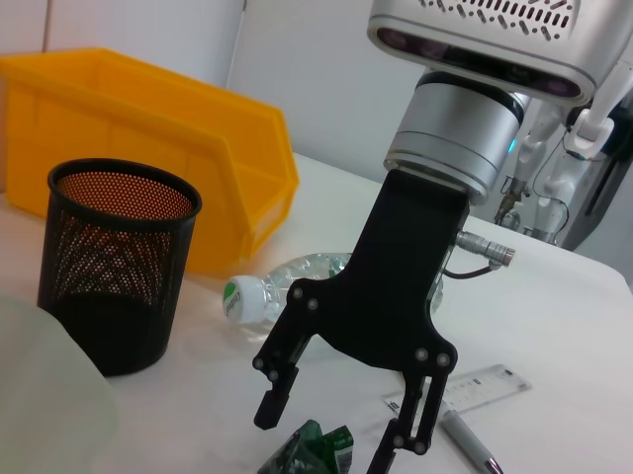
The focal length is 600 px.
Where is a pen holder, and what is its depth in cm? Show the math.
Pixel: (114, 266)
Endpoints: (43, 250), (181, 284)
Apparent size = √((181 − 43)² + (284 − 250)²) = 142 px
Physical size ≈ 7.7 cm
Distance = focal length × physical size / apparent size = 600 × 7.7 / 142 = 32.5 cm
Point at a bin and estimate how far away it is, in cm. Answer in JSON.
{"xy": [149, 129], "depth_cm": 42.9}
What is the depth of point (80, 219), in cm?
30.6
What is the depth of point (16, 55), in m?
0.473
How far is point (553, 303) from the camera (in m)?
0.628
